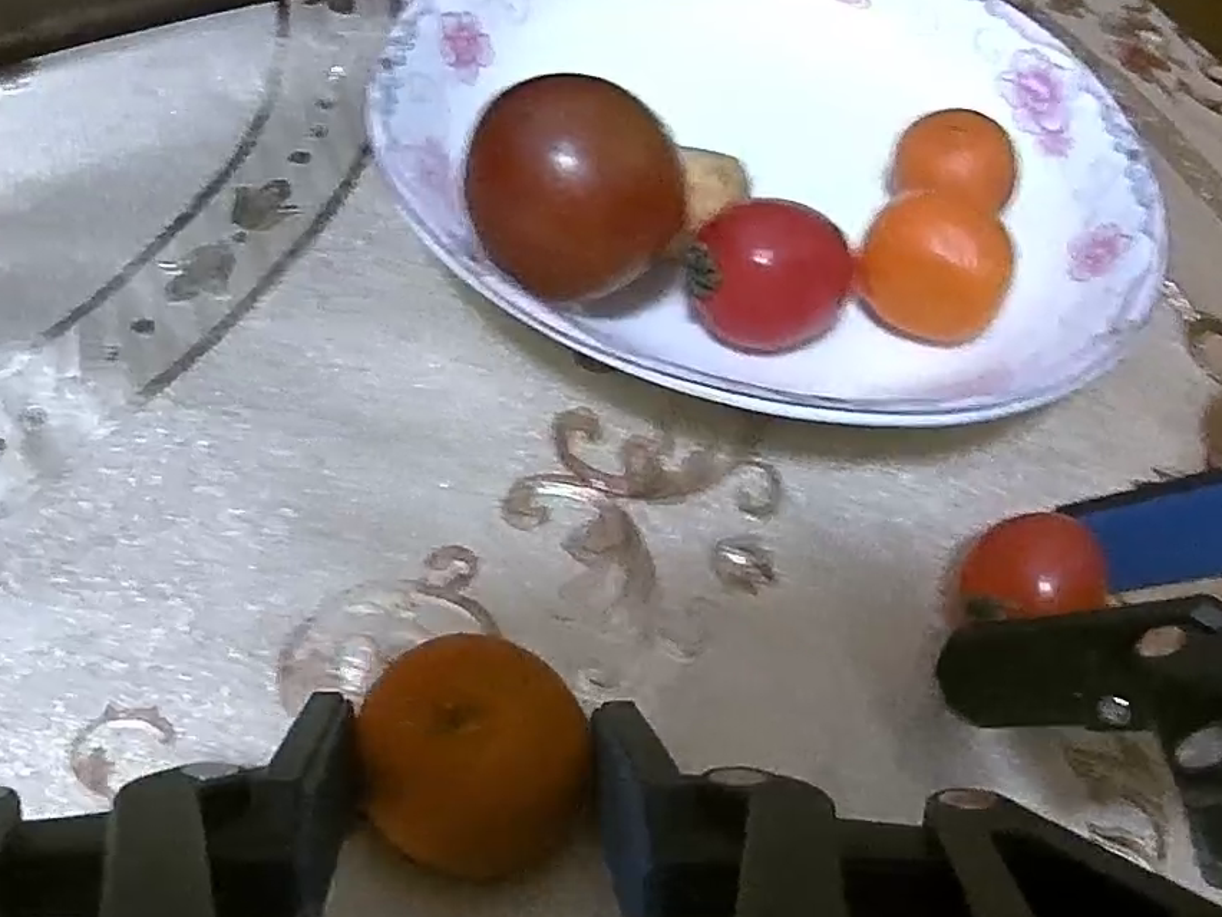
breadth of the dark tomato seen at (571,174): 39 mm
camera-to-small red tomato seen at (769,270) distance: 190 mm
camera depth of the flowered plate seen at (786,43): 264 mm
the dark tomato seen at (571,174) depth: 178 mm
